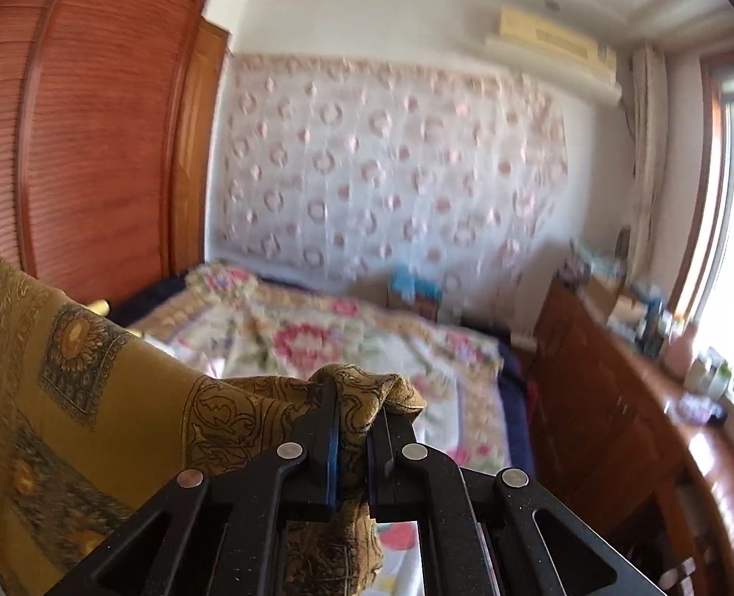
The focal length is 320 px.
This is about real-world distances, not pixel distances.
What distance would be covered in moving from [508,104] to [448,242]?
80.0cm

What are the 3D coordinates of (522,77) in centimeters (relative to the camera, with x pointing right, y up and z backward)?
(79.6, 112.7, -125.0)

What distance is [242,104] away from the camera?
58.15 inches

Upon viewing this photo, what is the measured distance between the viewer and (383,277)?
1749mm

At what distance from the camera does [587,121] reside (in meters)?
1.276

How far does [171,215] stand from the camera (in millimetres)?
1157

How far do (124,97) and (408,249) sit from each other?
57.25 inches

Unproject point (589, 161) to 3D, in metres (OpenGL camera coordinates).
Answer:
(1.211, 0.751, -1.363)

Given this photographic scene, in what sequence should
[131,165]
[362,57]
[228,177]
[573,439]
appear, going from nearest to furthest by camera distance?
[131,165] → [573,439] → [362,57] → [228,177]

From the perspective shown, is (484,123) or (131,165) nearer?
(131,165)

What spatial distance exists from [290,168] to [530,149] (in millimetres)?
1232

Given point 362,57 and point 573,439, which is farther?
point 362,57

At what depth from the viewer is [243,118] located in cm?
150.6

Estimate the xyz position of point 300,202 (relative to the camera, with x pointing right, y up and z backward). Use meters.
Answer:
(-0.345, 0.505, -1.651)

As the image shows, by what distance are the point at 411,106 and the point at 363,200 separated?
54.1cm

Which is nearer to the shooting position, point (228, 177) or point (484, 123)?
point (484, 123)

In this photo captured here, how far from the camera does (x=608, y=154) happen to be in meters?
1.328

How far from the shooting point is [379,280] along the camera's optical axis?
1759mm

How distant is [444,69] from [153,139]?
132.3 cm

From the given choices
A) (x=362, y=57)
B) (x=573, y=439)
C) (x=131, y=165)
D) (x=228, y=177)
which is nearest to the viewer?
(x=131, y=165)

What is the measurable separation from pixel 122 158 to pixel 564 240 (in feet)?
6.693

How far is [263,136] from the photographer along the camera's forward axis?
1.537m

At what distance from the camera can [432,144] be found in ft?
4.744
